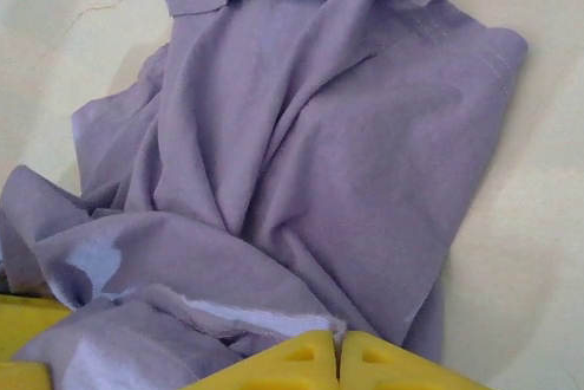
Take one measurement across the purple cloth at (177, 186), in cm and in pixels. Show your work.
Physical span ≈ 22.6 cm
Edges: (11, 176), (467, 205)
Span in pixels = √((467 − 11)² + (205 − 176)²) = 457 px
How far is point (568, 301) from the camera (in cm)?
18.3
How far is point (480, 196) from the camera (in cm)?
20.6
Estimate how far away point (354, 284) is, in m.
0.194
